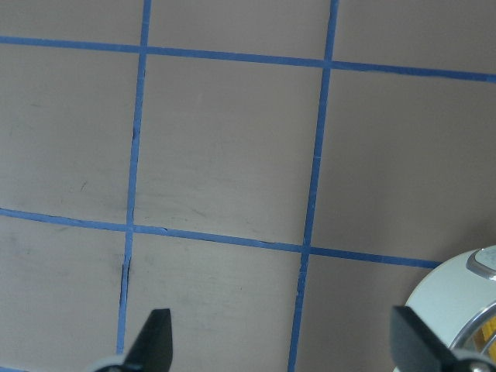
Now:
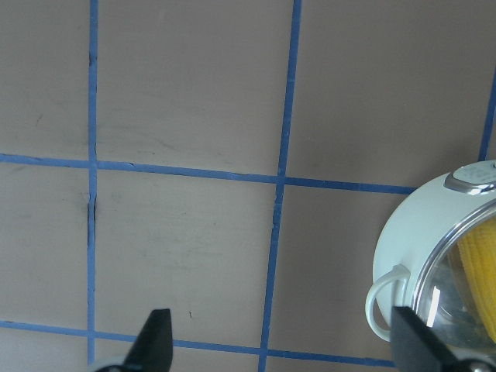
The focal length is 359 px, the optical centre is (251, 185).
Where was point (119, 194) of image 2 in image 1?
[152, 256]
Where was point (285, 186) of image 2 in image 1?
[310, 255]
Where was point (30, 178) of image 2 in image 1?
[71, 239]
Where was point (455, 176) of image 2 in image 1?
[476, 258]
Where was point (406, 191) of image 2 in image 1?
[430, 265]
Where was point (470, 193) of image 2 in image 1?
[492, 279]
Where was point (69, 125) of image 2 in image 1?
[110, 191]
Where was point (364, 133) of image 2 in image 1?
[387, 208]
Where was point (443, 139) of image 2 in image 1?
[465, 216]
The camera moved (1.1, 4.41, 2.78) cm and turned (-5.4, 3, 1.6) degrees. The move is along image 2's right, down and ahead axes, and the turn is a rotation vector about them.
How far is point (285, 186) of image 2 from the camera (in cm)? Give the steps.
Match in image 1: (310, 255)
Lens distortion: small
Corrected for the turn = (310, 255) rotated by (5.4, -3, -1.6) degrees = (292, 219)
Shift in y = 219 − 186 = 33 px
Pixels from centre = 219 − 185 = 34 px
Depth = (focal length × move down − pixels from centre × move ahead) / shift = (359 × 4.41 − 34 × 2.78) / 33 = (1583.19 − 94.52) / 33 = 1488.67 / 33 = 45.1 cm
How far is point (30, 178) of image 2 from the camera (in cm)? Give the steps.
Match in image 1: (71, 239)
Lens distortion: small
Corrected for the turn = (71, 239) rotated by (5.4, -3, -1.6) degrees = (50, 211)
Shift in y = 211 − 178 = 33 px
Pixels from centre = 211 − 185 = 26 px
Depth = (focal length × move down − pixels from centre × move ahead) / shift = (359 × 4.41 − 26 × 2.78) / 33 = (1583.19 − 72.28) / 33 = 1510.91 / 33 = 45.8 cm
